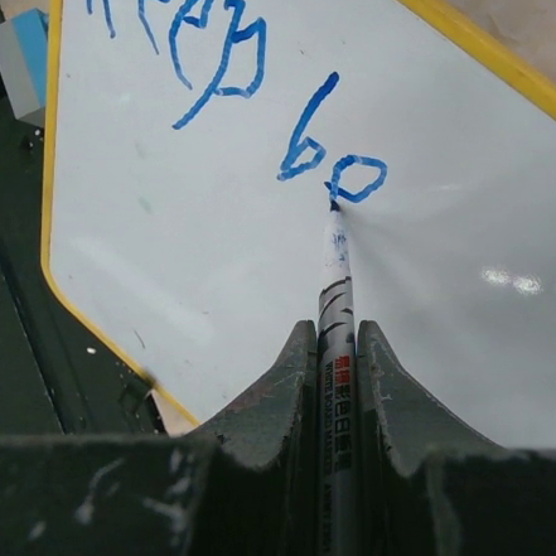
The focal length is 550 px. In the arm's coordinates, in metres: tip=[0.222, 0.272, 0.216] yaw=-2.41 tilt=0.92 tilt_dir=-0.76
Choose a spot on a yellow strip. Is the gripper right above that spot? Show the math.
Yellow strip: pixel (56, 14)
Spot straight below the gripper: (383, 305)
Offset right in the picture ≈ -0.123 m
Offset up in the picture ≈ 0.119 m
Picture right, in the arm's axes = (cos(yaw), sin(yaw)) = (cos(-2.41), sin(-2.41)) = (-0.744, -0.668)
Picture up, in the arm's axes = (-sin(yaw), cos(yaw)) = (0.668, -0.744)
Move = offset right × picture right + offset up × picture up = -0.123 × (-0.744, -0.668) + 0.119 × (0.668, -0.744) = (0.171, -0.006) m
Target = tip + move = (0.222, 0.272) + (0.171, -0.006) = (0.393, 0.266) m
Distance to move = √(0.171² + (-0.006)²) = 0.171 m
Lined up (within 0.02 m)? 0.171 ≥ 0.02, so no
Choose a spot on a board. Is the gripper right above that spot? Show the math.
Board: pixel (259, 88)
Spot straight below the gripper: (383, 305)
Offset right in the picture ≈ -0.033 m
Offset up in the picture ≈ 0.078 m
Picture right, in the arm's axes = (cos(yaw), sin(yaw)) = (cos(-2.41), sin(-2.41)) = (-0.744, -0.668)
Picture up, in the arm's axes = (-sin(yaw), cos(yaw)) = (0.668, -0.744)
Move = offset right × picture right + offset up × picture up = -0.033 × (-0.744, -0.668) + 0.078 × (0.668, -0.744) = (0.077, -0.036) m
Target = tip + move = (0.222, 0.272) + (0.077, -0.036) = (0.299, 0.236) m
Distance to move = √(0.077² + (-0.036)²) = 0.085 m
Lined up (within 0.02 m)? 0.085 ≥ 0.02, so no
